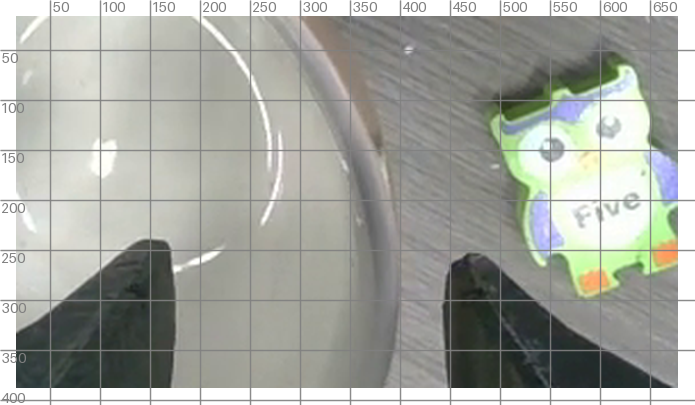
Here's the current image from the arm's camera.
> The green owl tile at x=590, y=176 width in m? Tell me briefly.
Around 0.049 m across.
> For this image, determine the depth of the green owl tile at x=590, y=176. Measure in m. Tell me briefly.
0.317 m, roughly.
